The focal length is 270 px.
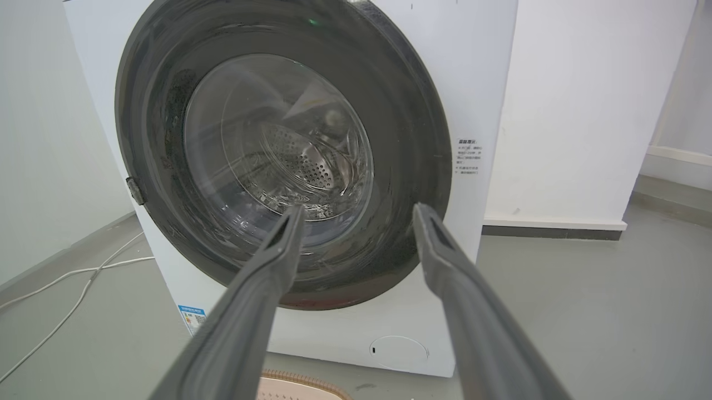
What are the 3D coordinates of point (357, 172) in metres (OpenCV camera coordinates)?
(0.006, -0.038, 0.409)

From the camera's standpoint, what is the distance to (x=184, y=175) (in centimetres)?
44.9

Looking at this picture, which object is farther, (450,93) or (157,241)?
(157,241)

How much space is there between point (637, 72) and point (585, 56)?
14.6 centimetres

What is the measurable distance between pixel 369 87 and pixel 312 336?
1.663ft

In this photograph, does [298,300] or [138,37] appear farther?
[298,300]

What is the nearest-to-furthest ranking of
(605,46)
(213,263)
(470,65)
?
(470,65), (213,263), (605,46)

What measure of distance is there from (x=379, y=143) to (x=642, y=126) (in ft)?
2.928

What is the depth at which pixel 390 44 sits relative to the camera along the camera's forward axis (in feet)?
0.912

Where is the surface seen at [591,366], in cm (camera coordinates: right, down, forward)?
(50.0, 35.6, 54.7)

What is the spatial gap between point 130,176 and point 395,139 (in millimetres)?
411

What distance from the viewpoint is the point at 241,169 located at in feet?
1.595

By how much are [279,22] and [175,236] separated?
1.247 ft

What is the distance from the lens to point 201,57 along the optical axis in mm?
357

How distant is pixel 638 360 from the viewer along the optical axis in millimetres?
546

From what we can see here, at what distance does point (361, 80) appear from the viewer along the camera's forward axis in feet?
1.012

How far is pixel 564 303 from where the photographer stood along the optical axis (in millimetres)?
702

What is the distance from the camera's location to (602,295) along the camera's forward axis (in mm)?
712

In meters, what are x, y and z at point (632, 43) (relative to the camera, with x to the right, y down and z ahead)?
(0.723, -0.400, 0.667)

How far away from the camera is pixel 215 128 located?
1.427ft

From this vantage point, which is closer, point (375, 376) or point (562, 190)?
point (375, 376)

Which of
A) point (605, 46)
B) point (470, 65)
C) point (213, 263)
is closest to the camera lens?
point (470, 65)

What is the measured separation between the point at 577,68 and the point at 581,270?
0.580 metres
